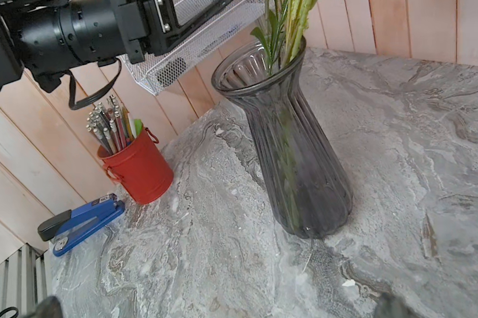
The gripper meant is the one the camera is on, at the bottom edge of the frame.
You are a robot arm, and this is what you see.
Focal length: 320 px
Prompt: What lateral offset separates the vase at pixel (306,180) from the gripper's fingertips?
[1] 9 cm to the right
[2] 9 cm to the left
Response: 1

Prompt: What distance along the pointing axis separates the jaws from the vase at pixel (306,180)?
[1] 12 cm
[2] 22 cm
Response: 2

